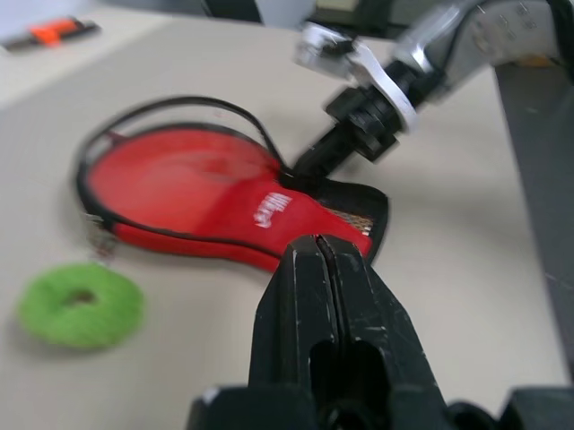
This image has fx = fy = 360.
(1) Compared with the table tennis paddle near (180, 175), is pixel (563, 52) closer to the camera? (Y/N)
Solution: Y
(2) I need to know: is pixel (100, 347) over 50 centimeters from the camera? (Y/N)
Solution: N
